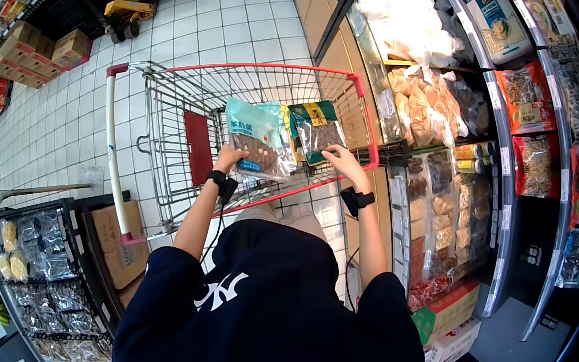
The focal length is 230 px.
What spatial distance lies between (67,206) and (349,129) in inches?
53.67

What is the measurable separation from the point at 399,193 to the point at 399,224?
0.128m

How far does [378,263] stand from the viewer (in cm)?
44.5

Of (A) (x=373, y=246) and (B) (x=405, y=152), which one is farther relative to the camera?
(B) (x=405, y=152)

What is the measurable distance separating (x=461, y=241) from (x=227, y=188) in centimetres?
106.1

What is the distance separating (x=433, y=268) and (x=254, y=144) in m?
0.922

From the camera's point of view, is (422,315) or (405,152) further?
(422,315)

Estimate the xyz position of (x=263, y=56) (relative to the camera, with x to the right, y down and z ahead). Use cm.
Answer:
(-18.0, -91.9, 147.2)

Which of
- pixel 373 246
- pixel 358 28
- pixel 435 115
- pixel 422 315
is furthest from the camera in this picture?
pixel 422 315

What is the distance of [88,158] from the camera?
128.8 cm

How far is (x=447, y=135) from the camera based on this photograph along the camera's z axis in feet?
2.272

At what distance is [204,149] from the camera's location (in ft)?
2.492

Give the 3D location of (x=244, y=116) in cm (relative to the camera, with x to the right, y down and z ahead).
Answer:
(-15.3, -22.2, 73.8)

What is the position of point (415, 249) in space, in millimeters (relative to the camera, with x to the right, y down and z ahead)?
(518, 278, 778)

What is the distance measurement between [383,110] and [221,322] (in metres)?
0.824

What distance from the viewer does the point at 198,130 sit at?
761 millimetres

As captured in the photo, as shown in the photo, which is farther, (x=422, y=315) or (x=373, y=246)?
(x=422, y=315)

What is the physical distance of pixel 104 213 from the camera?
3.126 ft

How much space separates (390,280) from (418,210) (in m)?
0.515

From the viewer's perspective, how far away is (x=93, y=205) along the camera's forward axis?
880 mm

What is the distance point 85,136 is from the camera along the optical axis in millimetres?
1275

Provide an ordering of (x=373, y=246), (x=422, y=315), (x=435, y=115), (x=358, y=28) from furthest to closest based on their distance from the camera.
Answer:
(x=422, y=315)
(x=358, y=28)
(x=435, y=115)
(x=373, y=246)

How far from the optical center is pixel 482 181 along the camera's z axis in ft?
2.631
